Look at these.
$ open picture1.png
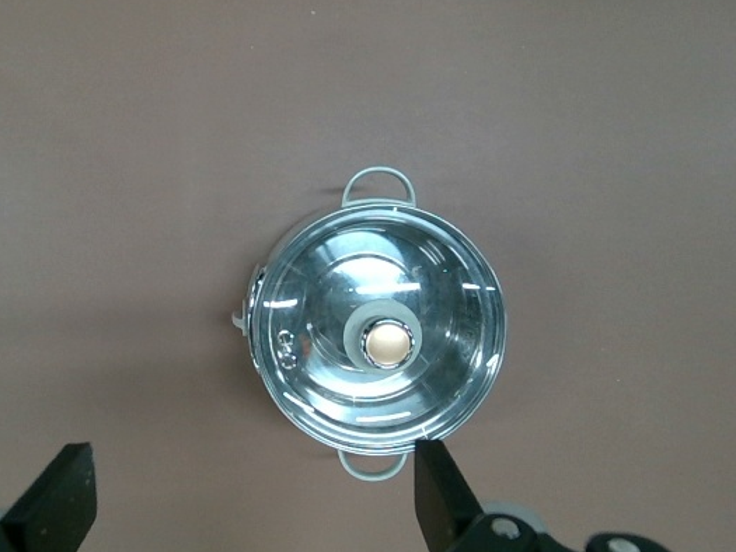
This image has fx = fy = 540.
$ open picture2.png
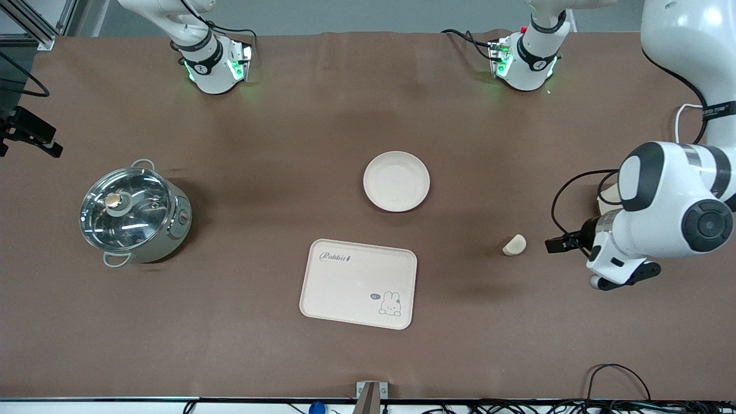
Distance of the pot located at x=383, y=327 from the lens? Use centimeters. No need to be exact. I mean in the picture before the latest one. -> about 46 centimetres
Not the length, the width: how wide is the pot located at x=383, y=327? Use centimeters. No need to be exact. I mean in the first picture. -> about 25 centimetres
